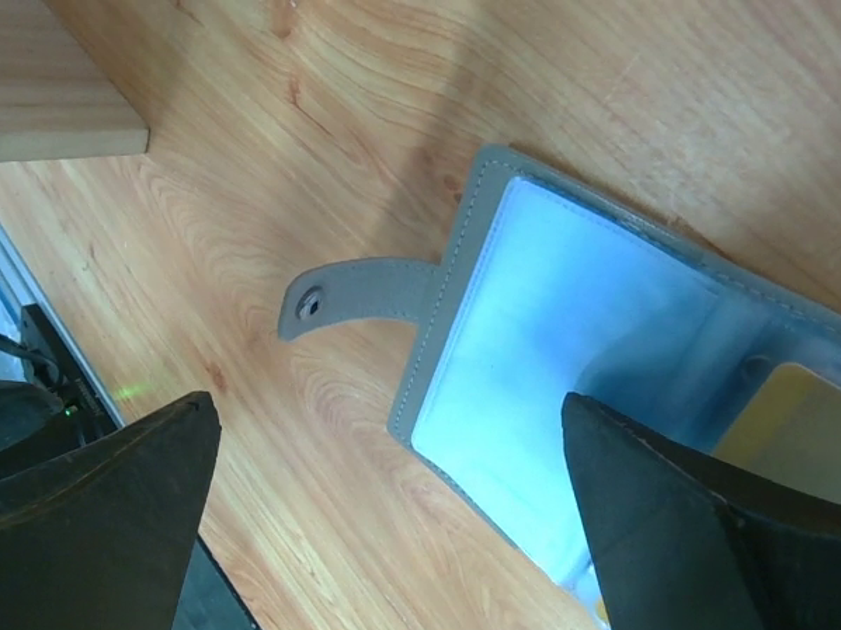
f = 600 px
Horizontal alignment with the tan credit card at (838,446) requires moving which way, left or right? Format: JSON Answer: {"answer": "right"}
